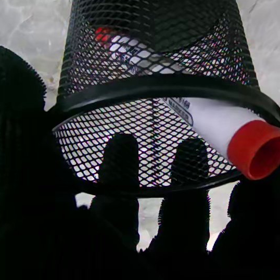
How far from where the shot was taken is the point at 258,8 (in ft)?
0.51

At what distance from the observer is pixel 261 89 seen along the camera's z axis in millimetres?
223

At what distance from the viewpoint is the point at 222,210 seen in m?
0.58

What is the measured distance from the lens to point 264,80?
8.41 inches

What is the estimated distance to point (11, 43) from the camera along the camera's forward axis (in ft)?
0.61

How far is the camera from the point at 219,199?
1.654 ft

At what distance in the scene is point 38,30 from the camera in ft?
0.58

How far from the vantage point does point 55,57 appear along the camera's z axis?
196mm

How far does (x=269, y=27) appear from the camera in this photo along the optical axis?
16.7 cm
